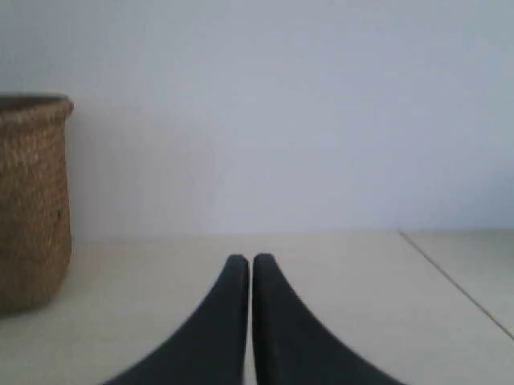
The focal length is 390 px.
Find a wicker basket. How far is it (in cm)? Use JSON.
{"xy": [32, 201], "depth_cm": 47.3}
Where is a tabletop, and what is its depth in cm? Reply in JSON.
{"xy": [458, 281], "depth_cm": 57.4}
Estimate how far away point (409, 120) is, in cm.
66.2
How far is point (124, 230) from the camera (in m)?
0.69
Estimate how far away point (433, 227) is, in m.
0.74
